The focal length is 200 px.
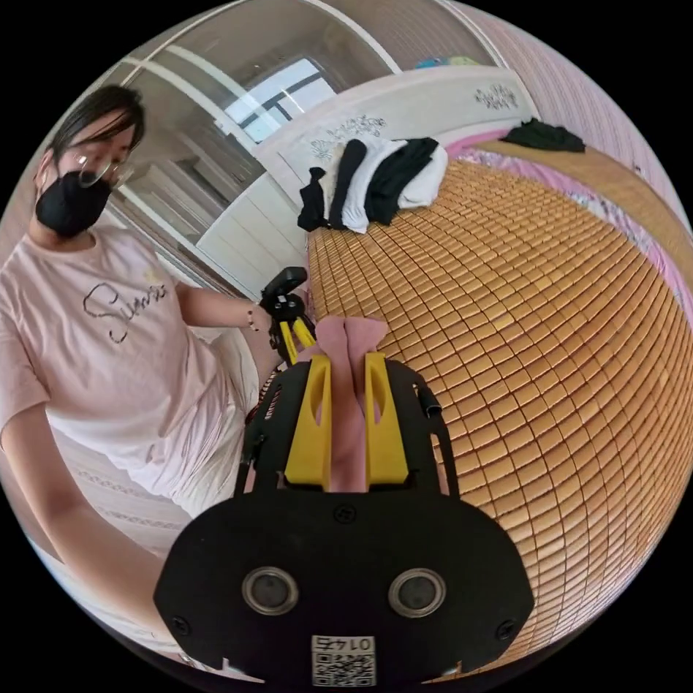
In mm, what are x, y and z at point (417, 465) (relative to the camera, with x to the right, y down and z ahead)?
(24, 39, 59)

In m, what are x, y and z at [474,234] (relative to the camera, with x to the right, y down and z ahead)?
(0.294, -0.261, 0.381)

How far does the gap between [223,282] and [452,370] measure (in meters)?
1.699

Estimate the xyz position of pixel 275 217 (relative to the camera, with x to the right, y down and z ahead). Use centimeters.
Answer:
(-45.3, -82.1, 111.6)

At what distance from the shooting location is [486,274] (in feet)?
1.060

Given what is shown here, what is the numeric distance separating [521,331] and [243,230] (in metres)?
1.498

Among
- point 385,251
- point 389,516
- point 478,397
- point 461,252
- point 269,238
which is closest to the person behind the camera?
point 389,516

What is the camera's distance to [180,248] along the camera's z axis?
1170 mm

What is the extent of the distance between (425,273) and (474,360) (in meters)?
0.220

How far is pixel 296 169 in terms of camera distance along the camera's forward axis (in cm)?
83.0

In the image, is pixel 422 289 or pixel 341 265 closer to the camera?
pixel 422 289

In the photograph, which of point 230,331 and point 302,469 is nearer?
point 302,469

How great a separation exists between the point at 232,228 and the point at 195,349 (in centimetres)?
117.9

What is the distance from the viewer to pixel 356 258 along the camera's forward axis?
22.24 inches

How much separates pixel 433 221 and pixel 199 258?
5.228 feet

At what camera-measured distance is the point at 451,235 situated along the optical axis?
417 mm

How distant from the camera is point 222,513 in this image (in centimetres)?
3.9

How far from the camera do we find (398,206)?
0.523 metres

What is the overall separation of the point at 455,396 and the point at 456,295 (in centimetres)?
18.7

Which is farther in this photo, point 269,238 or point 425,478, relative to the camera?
point 269,238

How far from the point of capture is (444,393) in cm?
27.3

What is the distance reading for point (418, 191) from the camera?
1.572ft

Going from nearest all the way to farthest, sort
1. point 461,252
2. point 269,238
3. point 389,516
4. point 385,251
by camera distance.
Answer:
point 389,516, point 461,252, point 385,251, point 269,238
